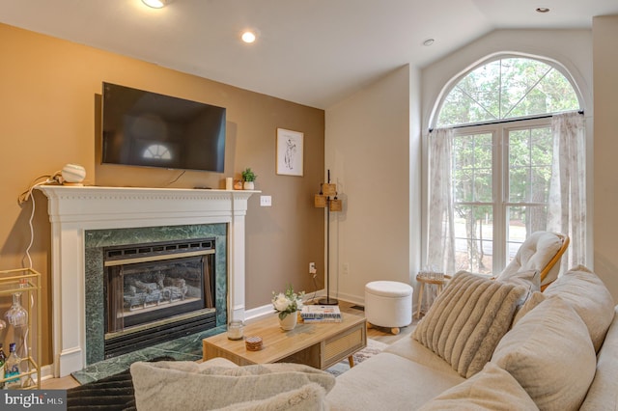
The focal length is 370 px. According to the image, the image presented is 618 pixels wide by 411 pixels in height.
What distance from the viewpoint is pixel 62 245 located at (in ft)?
8.68

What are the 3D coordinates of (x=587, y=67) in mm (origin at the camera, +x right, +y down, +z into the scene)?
(2445, -1216, 3285)

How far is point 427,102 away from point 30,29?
3.64 m

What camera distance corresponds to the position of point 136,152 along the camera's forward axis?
299 cm

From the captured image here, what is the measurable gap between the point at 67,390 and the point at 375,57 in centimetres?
374

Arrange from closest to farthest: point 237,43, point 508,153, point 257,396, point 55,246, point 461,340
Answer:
point 257,396
point 461,340
point 55,246
point 237,43
point 508,153

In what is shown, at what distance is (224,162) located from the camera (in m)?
3.70

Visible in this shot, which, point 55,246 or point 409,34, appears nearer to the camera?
point 55,246

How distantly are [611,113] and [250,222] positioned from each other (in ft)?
10.7

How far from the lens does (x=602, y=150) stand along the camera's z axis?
2.92 metres

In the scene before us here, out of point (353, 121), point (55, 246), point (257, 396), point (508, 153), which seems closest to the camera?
point (257, 396)

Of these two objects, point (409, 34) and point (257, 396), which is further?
point (409, 34)

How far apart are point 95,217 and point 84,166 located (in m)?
0.40

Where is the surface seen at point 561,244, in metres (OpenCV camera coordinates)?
(1.92, 0.30, 2.84)

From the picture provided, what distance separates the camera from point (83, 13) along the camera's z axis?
2.54 meters

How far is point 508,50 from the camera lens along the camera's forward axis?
146 inches

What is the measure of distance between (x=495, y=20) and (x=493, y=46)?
34 cm

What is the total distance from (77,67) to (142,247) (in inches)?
57.6

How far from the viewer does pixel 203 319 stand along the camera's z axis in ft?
11.5

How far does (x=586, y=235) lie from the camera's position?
3.29m

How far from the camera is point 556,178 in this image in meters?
3.42

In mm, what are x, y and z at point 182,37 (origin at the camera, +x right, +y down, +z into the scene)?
(-992, -1326, 2945)

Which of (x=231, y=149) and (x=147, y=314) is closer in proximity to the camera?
(x=147, y=314)
